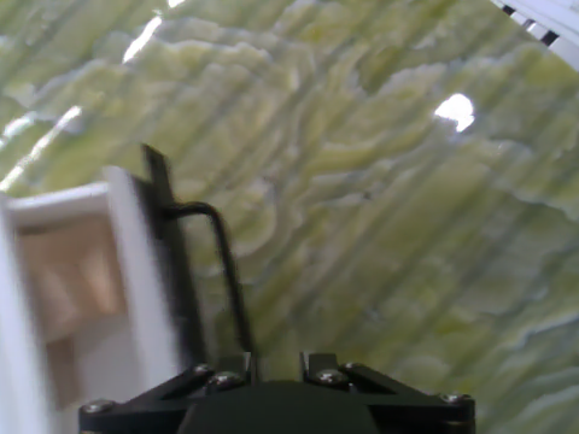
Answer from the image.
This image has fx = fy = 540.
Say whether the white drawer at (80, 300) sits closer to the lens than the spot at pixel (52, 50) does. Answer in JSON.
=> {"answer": true}
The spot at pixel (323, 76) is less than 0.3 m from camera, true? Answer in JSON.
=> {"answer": false}
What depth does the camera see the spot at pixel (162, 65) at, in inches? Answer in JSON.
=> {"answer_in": 18.2}
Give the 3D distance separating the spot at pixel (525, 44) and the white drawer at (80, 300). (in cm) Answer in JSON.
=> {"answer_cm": 38.3}
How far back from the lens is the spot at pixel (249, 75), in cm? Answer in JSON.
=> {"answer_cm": 45.6}
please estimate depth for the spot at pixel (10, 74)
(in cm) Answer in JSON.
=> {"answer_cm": 47.3}
